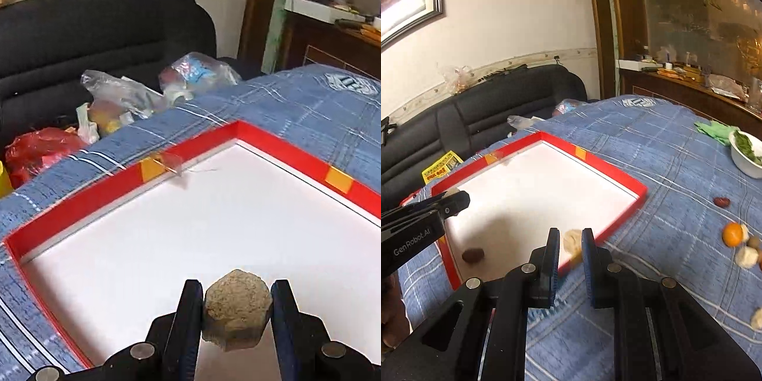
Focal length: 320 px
depth order the spot at (x=378, y=286) vs the tan block at (x=236, y=313) - farther: The spot at (x=378, y=286).
depth of the spot at (x=370, y=68): 83 cm.
closer to camera (the spot at (x=165, y=355) vs the spot at (x=15, y=171)): The spot at (x=165, y=355).
camera depth of the spot at (x=6, y=283): 18 cm.
distance from camera to the spot at (x=2, y=257): 20 cm.
Euclidean distance the spot at (x=165, y=355) to the spot at (x=2, y=257): 18 cm.
3D distance between the spot at (x=15, y=171) and the tan block at (x=236, y=313): 73 cm.
